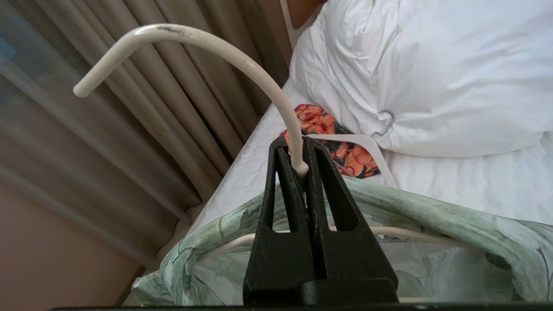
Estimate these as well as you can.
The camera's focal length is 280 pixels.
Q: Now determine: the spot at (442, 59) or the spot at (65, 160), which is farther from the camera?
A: the spot at (65, 160)
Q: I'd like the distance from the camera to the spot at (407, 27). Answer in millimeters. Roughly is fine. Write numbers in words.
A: seven hundred sixty-seven millimetres
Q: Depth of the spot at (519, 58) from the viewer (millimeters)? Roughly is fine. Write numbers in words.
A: six hundred sixty-two millimetres
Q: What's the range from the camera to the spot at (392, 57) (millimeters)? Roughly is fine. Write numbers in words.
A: seven hundred eighty-three millimetres
